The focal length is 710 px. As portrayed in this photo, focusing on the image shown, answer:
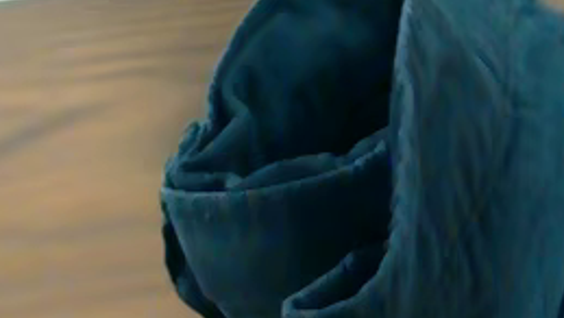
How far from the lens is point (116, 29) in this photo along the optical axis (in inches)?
14.19

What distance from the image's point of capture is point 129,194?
33.4 centimetres

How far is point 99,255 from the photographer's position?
0.324 meters

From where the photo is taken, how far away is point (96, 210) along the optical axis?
331 millimetres

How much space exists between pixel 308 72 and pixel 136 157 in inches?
7.27

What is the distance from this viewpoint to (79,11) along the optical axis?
14.28 inches

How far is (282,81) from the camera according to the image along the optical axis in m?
0.168

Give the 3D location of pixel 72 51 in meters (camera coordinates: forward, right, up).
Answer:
(0.356, -0.101, 0.053)

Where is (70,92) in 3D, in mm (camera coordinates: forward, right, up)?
(349, -100, 32)

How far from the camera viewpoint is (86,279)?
32.0cm

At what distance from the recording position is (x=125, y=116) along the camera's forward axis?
346 mm

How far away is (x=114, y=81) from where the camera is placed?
0.352 metres

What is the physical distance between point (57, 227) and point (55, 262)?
16mm

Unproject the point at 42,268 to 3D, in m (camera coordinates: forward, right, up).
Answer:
(0.322, -0.104, -0.048)
